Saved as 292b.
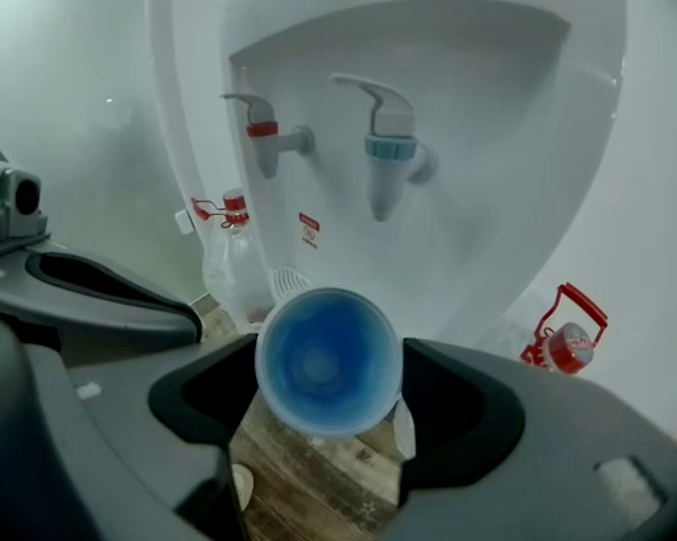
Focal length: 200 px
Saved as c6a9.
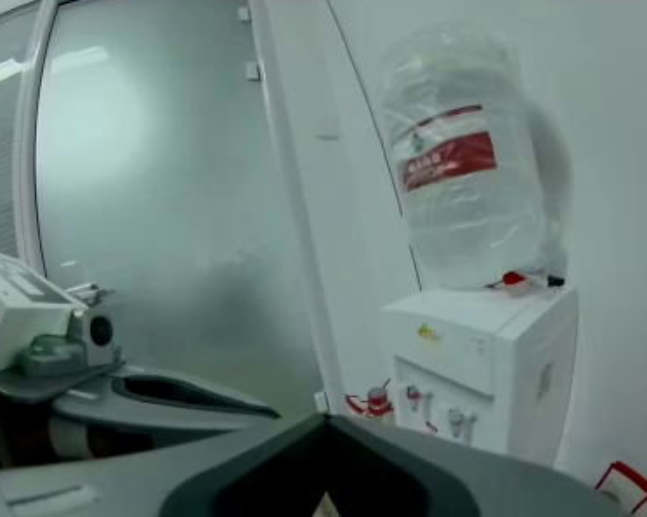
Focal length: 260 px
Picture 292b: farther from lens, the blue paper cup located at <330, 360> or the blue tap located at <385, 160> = blue paper cup
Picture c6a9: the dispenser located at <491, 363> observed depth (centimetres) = 29.4
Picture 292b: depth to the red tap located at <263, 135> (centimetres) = 12.2
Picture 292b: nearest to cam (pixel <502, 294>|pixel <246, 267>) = pixel <502, 294>
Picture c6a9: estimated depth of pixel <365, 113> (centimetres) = 83.6
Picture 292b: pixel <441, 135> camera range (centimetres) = 9.1
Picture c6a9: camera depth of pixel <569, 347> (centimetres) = 35.3
